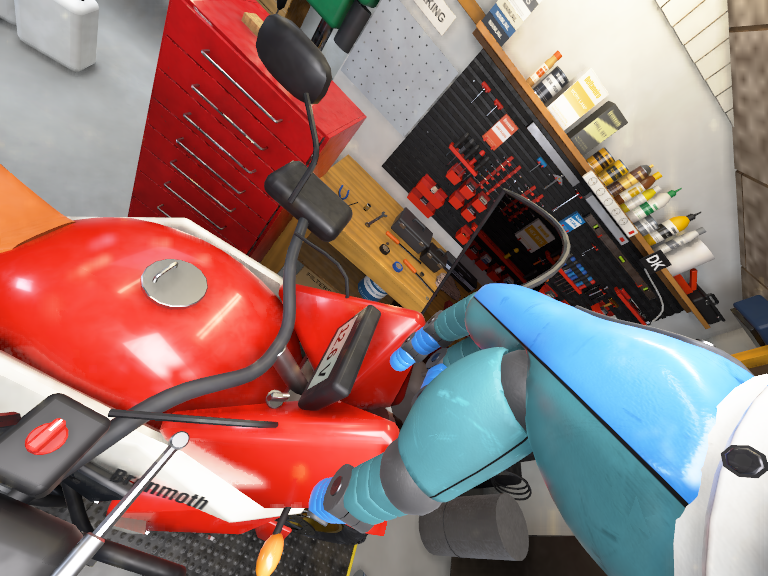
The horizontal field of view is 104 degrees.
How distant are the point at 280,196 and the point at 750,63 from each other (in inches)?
71.99

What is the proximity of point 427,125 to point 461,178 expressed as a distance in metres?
0.349

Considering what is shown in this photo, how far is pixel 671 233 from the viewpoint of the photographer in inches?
62.10

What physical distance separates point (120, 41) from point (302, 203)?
3.103 m

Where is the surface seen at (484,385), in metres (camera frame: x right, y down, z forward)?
(0.026, 0.025, 0.078)

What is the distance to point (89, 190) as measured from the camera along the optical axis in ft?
5.573

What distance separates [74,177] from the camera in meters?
1.682

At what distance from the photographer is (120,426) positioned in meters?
0.325

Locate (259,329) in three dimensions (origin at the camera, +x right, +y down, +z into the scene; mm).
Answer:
(-234, 78, 565)

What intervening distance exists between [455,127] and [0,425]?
1857 mm

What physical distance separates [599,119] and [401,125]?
37.78 inches

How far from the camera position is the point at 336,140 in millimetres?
1202

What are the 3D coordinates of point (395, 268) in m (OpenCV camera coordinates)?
(0.061, -0.103, 1.587)

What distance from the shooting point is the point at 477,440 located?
7.7cm

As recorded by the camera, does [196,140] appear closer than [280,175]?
No

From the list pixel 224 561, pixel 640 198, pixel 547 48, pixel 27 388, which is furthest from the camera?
pixel 640 198

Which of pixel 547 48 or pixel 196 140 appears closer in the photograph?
pixel 196 140

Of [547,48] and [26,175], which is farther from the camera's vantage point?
[26,175]

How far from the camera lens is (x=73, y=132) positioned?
179.9cm

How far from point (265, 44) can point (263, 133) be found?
63.5 cm

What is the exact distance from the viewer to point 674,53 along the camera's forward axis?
1.286 meters

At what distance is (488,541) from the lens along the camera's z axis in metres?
1.637

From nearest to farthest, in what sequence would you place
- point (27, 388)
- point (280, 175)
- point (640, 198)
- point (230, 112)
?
point (27, 388), point (280, 175), point (230, 112), point (640, 198)
